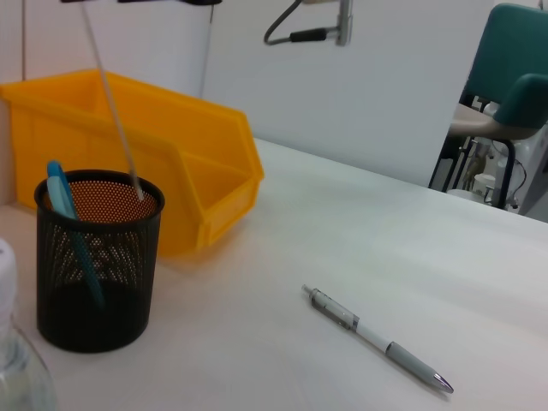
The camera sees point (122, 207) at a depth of 0.391 m.
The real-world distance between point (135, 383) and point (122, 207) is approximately 0.126 m.
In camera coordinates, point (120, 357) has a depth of 0.362 m.
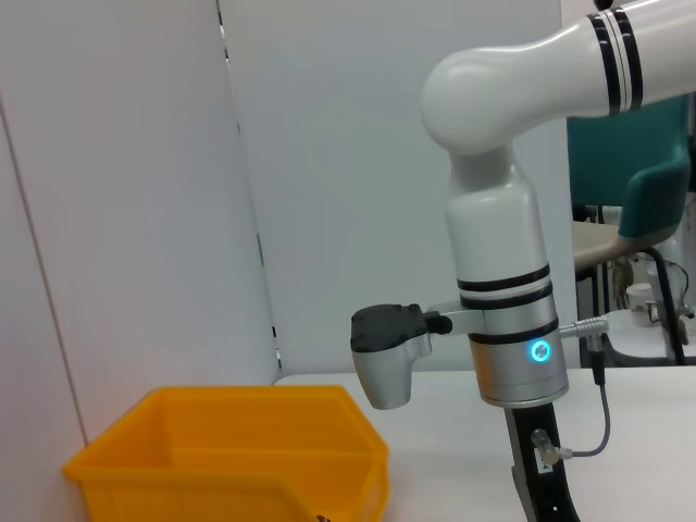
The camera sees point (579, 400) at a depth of 0.735 m.
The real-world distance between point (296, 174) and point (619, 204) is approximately 1.125 m.
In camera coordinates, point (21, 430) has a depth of 0.461 m.
